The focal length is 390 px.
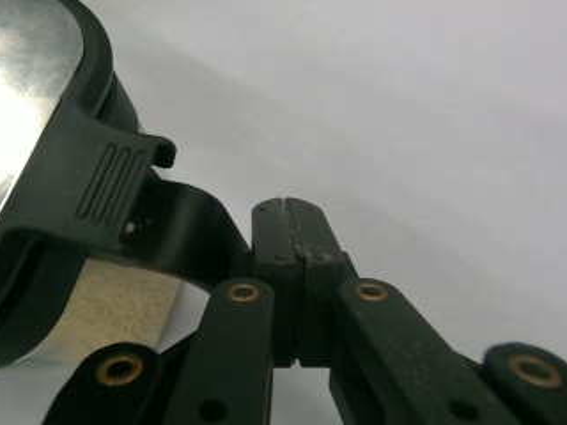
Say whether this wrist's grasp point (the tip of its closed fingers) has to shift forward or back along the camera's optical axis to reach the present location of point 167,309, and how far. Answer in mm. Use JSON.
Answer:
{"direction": "forward", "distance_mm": 28}

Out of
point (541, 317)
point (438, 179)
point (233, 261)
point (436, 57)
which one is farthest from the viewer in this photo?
point (436, 57)

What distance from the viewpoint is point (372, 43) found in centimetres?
18.7

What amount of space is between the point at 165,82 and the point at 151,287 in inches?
4.07

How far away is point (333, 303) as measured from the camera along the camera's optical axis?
75 mm

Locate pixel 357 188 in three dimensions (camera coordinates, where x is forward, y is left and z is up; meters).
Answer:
(0.156, -0.029, 0.009)

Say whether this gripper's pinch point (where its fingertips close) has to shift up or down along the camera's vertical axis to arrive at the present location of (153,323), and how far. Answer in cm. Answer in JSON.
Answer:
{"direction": "down", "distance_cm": 3.5}

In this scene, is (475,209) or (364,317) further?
(475,209)

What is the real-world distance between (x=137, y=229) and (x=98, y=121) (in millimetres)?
25

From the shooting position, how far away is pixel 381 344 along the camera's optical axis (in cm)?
5.9

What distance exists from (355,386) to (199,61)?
0.172 meters

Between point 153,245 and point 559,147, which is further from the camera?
point 559,147

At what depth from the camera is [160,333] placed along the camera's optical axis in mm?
138

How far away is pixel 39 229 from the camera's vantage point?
0.239 feet

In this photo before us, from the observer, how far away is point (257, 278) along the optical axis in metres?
0.078

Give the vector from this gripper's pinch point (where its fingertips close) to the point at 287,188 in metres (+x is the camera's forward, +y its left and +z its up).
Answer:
(0.046, -0.002, 0.016)

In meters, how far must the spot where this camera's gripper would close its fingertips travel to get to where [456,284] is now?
0.068

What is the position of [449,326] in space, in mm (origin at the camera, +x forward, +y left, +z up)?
(133, -55, -38)

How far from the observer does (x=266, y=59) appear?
18.8cm

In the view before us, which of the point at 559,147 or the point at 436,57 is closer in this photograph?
the point at 559,147

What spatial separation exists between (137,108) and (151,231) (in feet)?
0.397

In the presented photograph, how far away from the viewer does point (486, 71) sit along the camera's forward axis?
0.574ft

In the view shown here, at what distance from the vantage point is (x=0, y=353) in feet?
0.257

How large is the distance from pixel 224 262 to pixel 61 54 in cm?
6.2

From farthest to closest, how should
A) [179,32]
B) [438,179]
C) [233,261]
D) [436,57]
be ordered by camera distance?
[179,32]
[436,57]
[438,179]
[233,261]

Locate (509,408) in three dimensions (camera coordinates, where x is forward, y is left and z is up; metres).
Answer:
(0.055, -0.030, -0.027)

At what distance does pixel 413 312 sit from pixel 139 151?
6.2 cm
